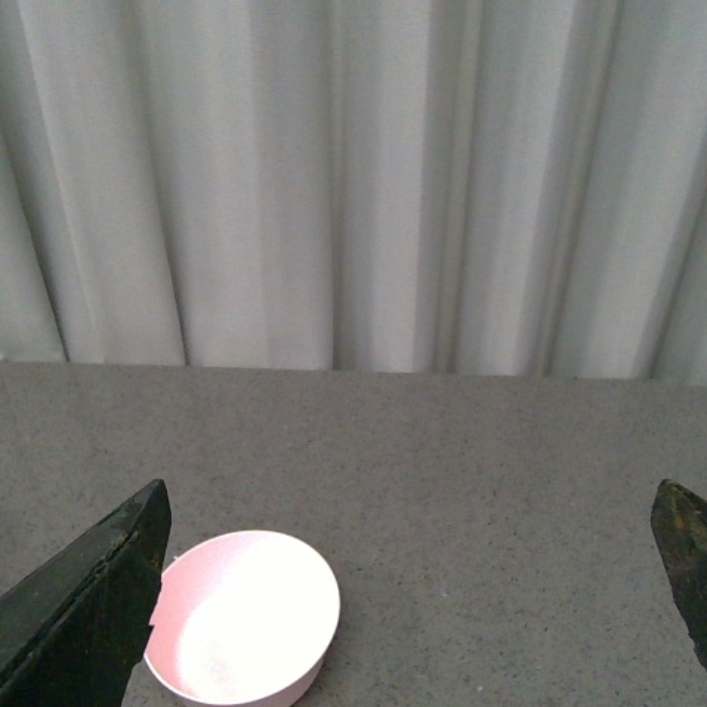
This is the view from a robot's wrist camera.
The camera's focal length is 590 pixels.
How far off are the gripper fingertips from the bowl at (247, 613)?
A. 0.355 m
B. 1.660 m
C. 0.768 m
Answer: A. 0.355 m
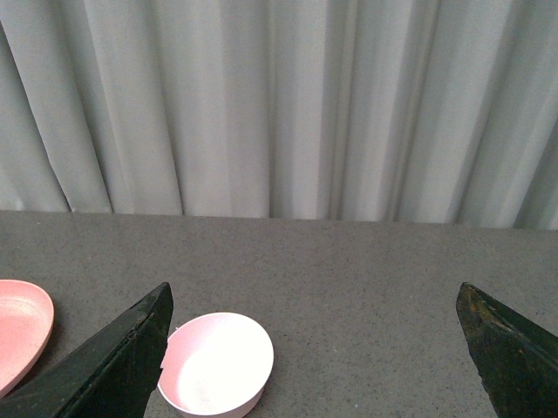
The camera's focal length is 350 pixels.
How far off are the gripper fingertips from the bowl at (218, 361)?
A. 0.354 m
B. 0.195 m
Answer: A. 0.354 m
